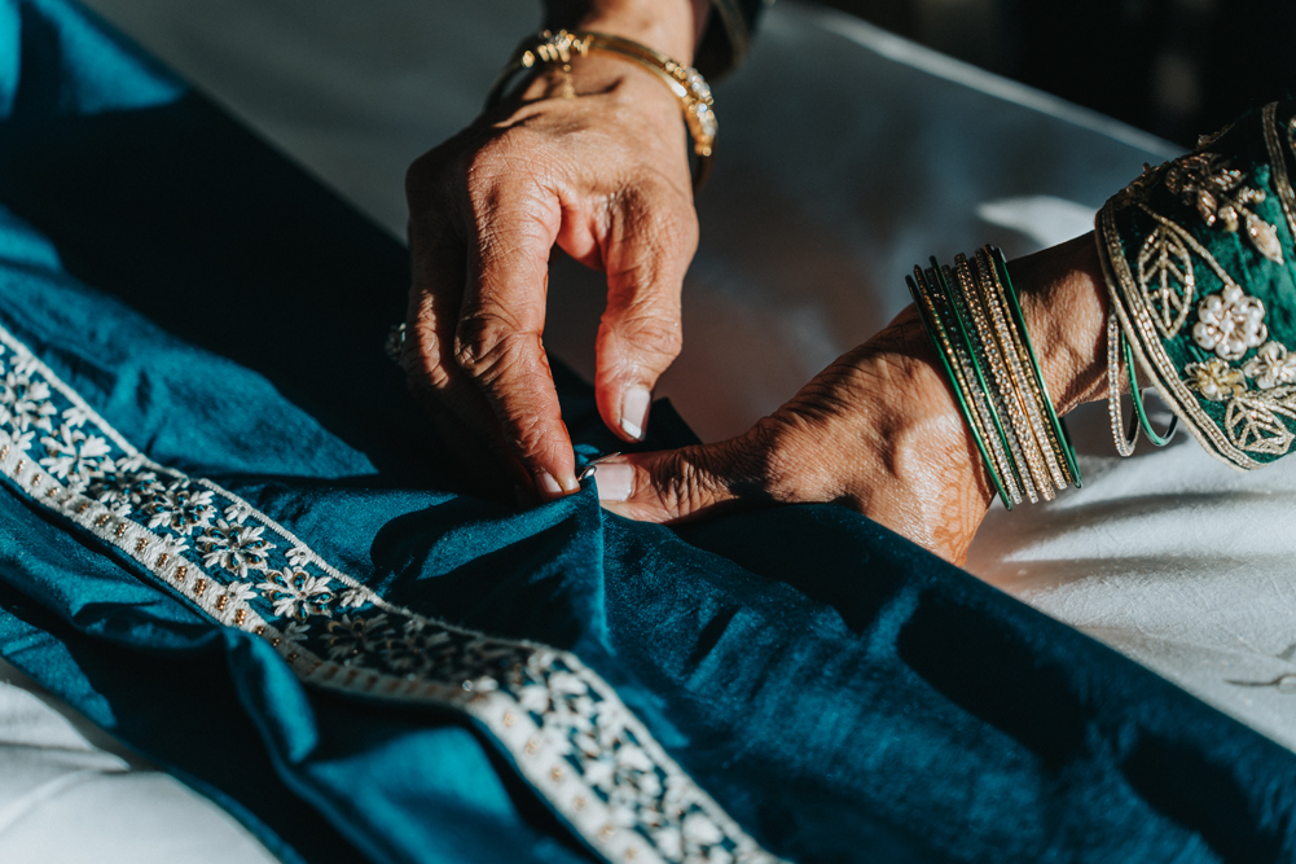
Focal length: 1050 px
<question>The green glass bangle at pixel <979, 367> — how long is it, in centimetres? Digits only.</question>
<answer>6</answer>
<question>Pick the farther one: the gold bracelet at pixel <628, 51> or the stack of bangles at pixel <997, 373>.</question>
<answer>gold bracelet</answer>
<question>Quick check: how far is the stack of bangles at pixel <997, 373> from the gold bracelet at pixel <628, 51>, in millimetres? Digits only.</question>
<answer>168</answer>
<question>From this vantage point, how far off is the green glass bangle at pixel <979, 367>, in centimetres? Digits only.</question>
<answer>24</answer>
